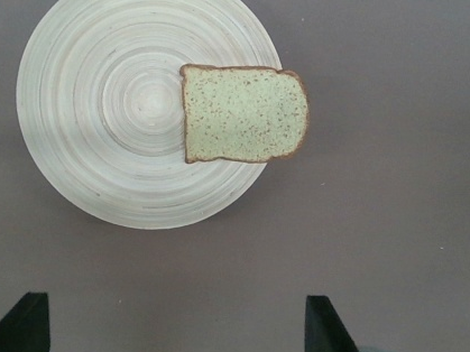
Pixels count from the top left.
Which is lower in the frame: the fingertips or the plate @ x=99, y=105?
The fingertips are lower in the frame.
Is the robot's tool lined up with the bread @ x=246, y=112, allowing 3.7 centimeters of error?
no
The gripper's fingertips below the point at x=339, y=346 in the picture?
No.
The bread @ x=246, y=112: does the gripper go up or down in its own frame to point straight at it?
To aim directly at the bread @ x=246, y=112, the end effector must shift, in its own frame, up.
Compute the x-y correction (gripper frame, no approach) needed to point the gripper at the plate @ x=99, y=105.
In the gripper's frame, pointing the fingers straight at the plate @ x=99, y=105 calls for a shift of 12 centimeters to the left and 7 centimeters up.
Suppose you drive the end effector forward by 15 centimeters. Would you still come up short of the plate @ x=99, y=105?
yes
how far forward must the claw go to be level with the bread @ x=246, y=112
About 33 centimeters.
